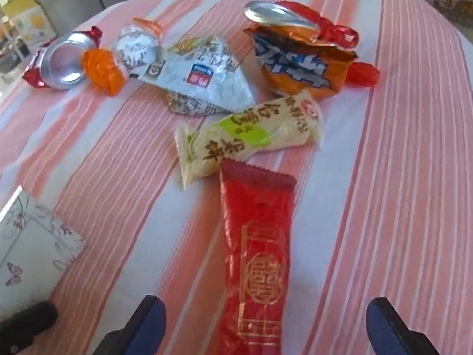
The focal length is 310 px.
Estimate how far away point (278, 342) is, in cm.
12.2
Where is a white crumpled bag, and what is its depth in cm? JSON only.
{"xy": [205, 82], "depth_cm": 19.2}
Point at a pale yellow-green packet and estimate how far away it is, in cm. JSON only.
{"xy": [250, 136], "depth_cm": 17.3}
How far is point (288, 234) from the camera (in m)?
0.150
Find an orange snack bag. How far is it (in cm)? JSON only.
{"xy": [295, 61], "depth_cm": 19.3}
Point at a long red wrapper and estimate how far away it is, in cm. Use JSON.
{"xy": [256, 279], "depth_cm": 13.1}
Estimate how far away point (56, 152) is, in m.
0.223
